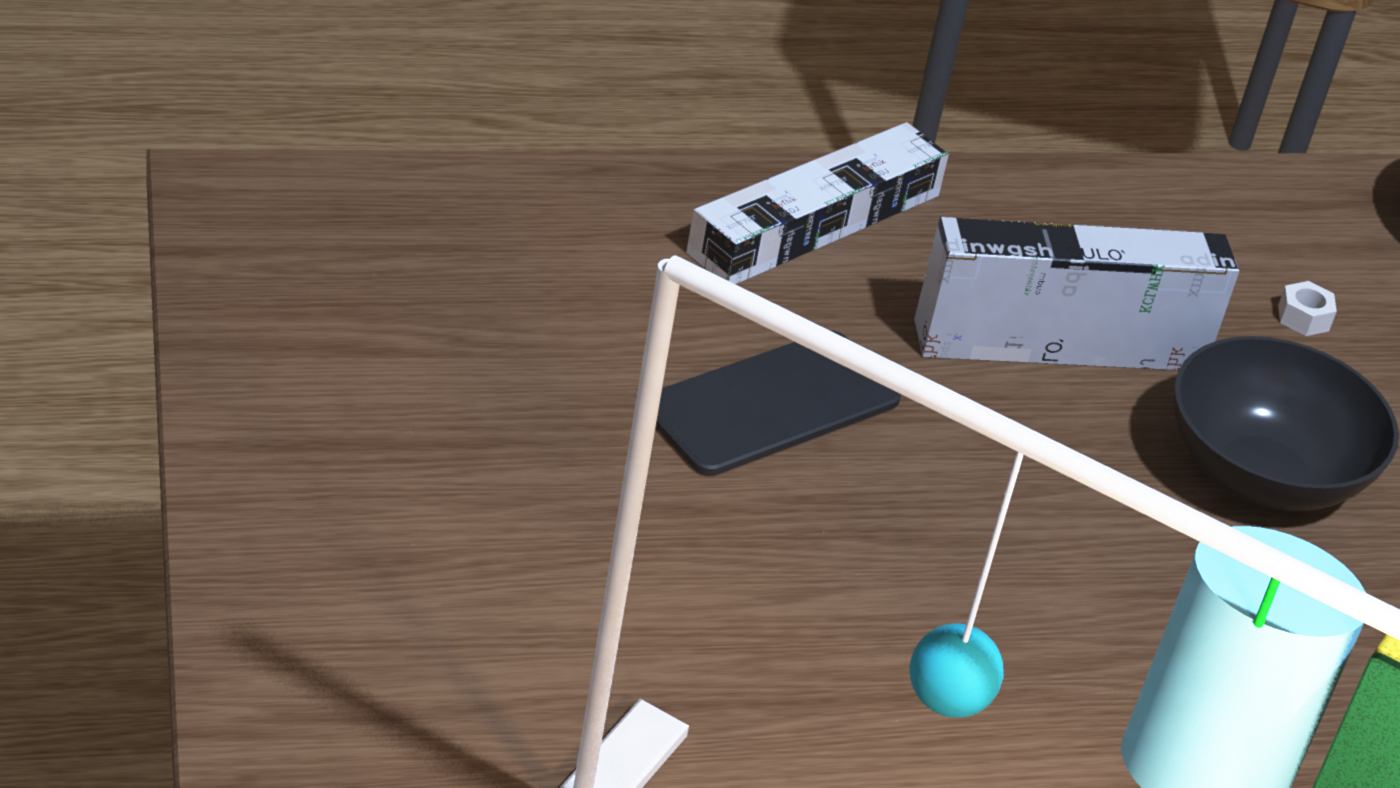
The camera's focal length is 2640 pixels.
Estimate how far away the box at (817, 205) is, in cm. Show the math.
Actual size ~ 5.3 cm
Edge pixels: (801, 165), (832, 241)
Size in the image = sqrt((832 - 801)**2 + (241 - 165)**2) = 82 px
Distance = focal length * actual size / size in the image = 2640 * 5.3 / 82 = 170.6 cm
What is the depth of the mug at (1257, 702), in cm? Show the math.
Actual size ~ 6.9 cm
Edge pixels: (1154, 657), (1316, 728)
Size in the image = sqrt((1316 - 1154)**2 + (728 - 657)**2) = 177 px
Distance = focal length * actual size / size in the image = 2640 * 6.9 / 177 = 102.9 cm
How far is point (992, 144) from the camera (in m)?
3.142
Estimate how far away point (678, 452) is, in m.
1.531
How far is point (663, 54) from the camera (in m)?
3.189
